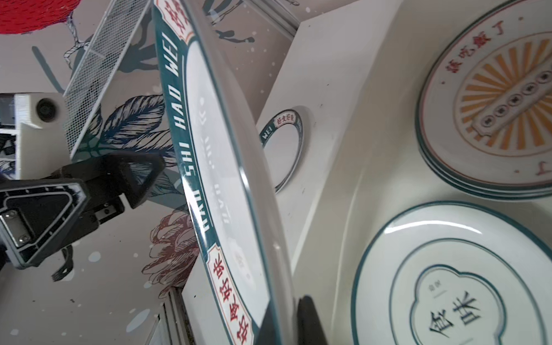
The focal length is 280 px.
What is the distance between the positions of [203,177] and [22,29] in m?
0.604

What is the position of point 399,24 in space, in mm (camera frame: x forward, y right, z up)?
(292, 138, 153)

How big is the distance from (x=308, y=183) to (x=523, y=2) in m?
0.330

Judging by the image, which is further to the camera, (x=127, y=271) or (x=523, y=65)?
(x=127, y=271)

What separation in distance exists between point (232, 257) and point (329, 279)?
163mm

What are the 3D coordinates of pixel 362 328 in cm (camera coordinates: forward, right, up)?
(28.1, 8.5, -14.2)

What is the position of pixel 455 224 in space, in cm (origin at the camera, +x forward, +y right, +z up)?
(24.1, 15.8, -4.2)

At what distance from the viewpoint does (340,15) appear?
0.556m

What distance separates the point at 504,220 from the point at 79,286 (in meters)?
0.809

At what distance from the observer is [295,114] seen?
540 millimetres

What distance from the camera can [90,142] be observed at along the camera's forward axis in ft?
2.064

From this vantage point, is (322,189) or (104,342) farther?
(104,342)

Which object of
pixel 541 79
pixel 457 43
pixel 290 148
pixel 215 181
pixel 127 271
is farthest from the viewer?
pixel 127 271

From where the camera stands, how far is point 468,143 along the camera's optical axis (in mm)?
255

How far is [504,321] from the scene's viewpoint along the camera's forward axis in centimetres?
20.1

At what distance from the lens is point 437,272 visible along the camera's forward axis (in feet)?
0.817

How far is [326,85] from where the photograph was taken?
514mm

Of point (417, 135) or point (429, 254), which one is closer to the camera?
point (429, 254)

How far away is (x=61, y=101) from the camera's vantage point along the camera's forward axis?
0.295 meters

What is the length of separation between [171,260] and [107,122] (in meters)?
0.358

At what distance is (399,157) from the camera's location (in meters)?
0.317

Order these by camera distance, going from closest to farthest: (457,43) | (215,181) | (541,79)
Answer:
(215,181)
(541,79)
(457,43)

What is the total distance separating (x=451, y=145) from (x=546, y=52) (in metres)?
0.104
